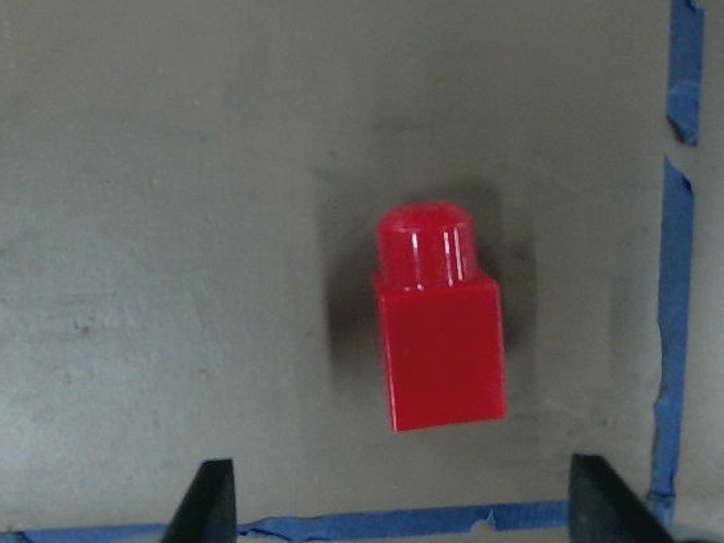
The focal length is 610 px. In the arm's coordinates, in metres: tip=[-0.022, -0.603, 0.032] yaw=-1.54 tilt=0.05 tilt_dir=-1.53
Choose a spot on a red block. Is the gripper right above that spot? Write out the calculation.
Red block: at (437, 300)
Spot straight below the gripper: (385, 423)
Offset right in the picture ≈ 0.010 m
Offset up in the picture ≈ 0.046 m
Picture right, in the arm's axes = (cos(yaw), sin(yaw)) = (cos(-1.54), sin(-1.54)) = (0.031, -1.000)
Picture up, in the arm's axes = (-sin(yaw), cos(yaw)) = (1.000, 0.031)
Move = offset right × picture right + offset up × picture up = 0.010 × (0.031, -1.000) + 0.046 × (1.000, 0.031) = (0.046, -0.009) m
Target = tip + move = (-0.022, -0.603) + (0.046, -0.009) = (0.024, -0.612) m
Distance to move = √(0.046² + (-0.009)²) = 0.047 m
Lined up (within 0.02 m)? 0.047 ≥ 0.02, so no
